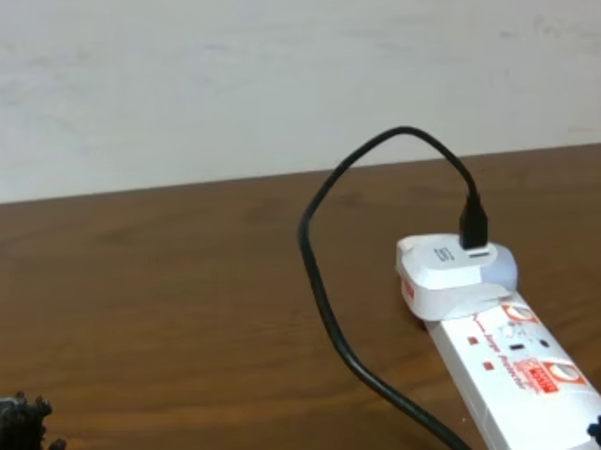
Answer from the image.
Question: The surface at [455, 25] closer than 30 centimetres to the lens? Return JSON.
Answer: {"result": false}

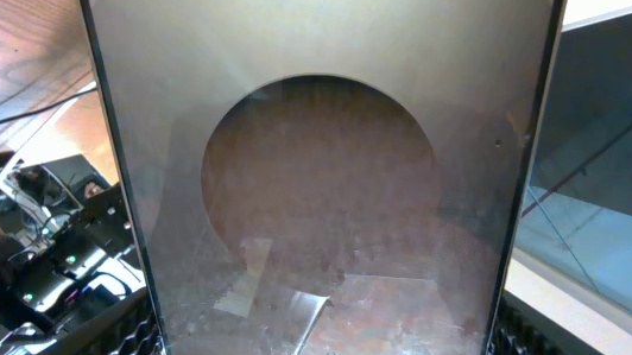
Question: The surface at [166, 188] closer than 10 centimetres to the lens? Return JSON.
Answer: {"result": true}

